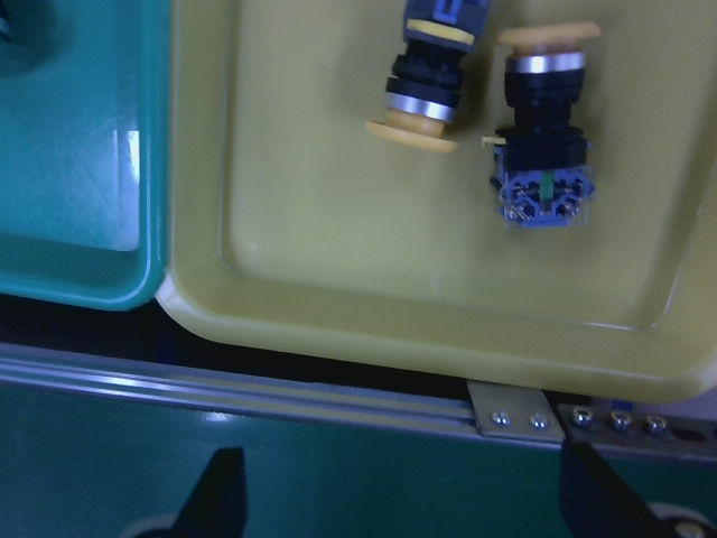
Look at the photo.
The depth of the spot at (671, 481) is 0.197 m.
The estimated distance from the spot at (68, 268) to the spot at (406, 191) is 0.159 m.
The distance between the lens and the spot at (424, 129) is 0.197 m.
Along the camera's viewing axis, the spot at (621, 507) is 0.111 m out.
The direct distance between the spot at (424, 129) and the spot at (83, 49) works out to 0.153 m.
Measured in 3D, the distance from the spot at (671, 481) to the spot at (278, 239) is 0.191 m.
